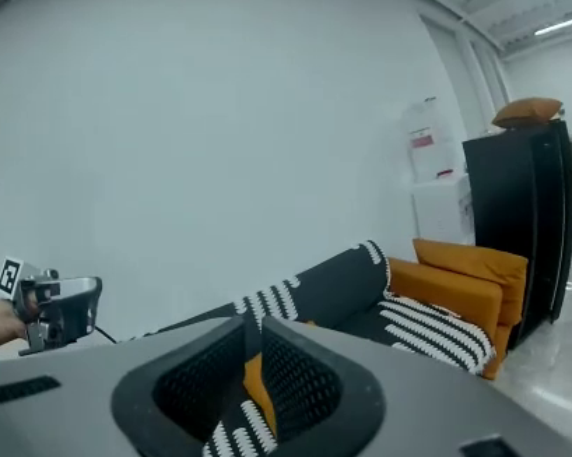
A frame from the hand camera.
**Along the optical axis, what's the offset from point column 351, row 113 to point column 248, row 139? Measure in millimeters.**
-199 millimetres

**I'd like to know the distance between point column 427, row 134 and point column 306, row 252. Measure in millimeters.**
898 millimetres

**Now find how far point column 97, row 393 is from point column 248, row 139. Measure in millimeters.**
918 millimetres

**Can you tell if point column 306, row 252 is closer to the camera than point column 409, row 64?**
Yes

